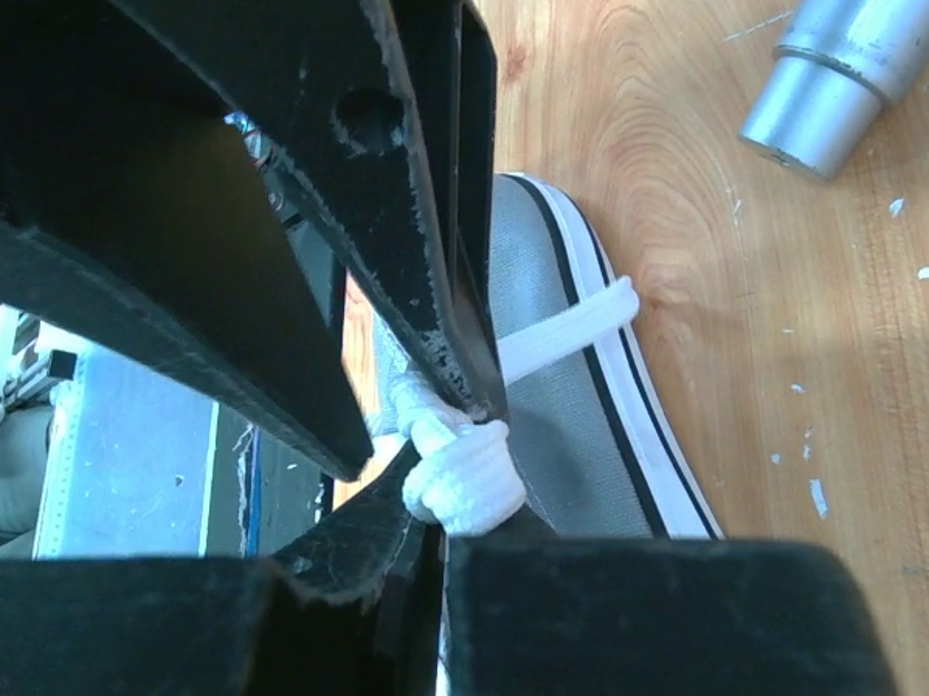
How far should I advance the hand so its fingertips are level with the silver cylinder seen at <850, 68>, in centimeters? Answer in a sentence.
The along-axis distance from the fingertips to the silver cylinder seen at <850, 68> works out to 5.8 centimeters.
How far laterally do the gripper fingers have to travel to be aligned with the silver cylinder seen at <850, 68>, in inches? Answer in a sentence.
The horizontal offset in the image from the tool tip to the silver cylinder seen at <850, 68> is 3.4 inches right.
